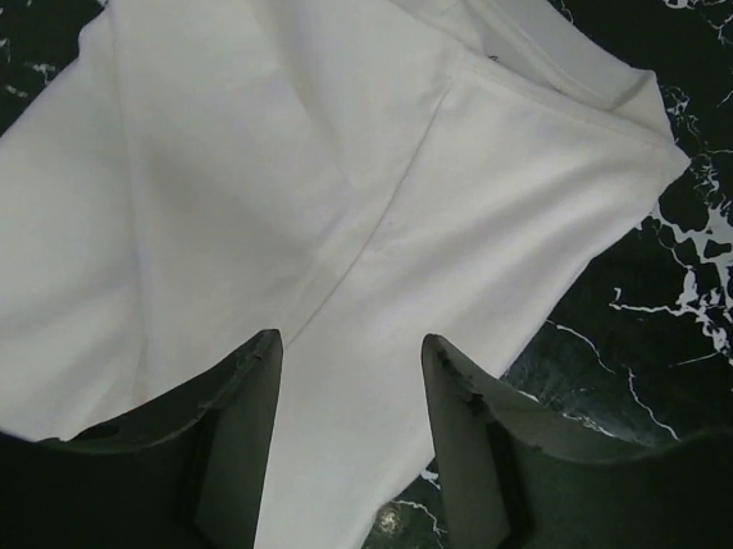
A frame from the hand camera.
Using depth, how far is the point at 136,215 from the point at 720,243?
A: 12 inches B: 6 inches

A

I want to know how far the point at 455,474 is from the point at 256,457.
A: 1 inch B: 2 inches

B

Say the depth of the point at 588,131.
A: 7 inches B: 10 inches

B

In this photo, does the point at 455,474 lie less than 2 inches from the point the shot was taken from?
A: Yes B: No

B

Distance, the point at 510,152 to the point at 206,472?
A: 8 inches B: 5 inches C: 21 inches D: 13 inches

A

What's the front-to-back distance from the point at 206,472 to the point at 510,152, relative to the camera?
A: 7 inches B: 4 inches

A

